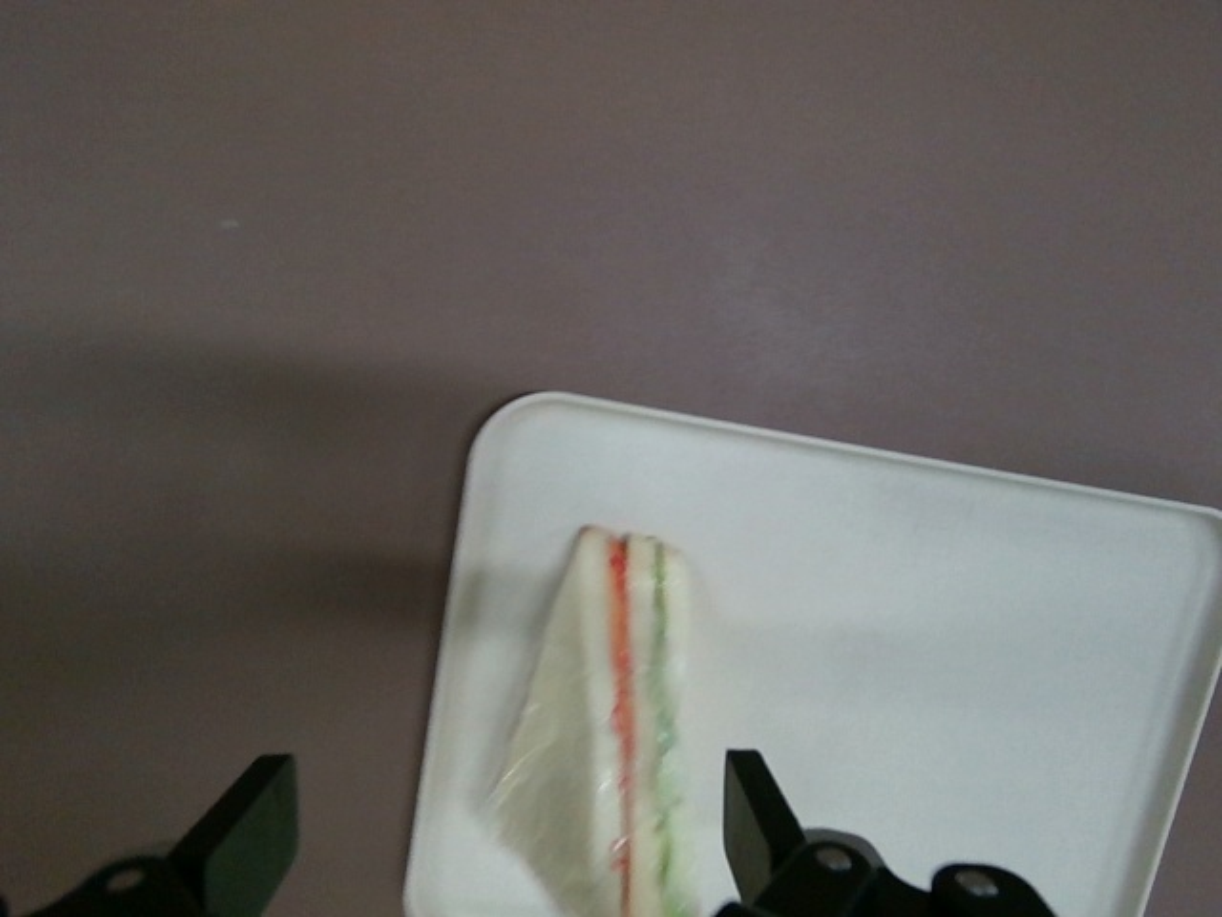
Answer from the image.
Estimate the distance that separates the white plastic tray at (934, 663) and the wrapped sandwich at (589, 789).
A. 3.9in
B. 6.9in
B. 6.9in
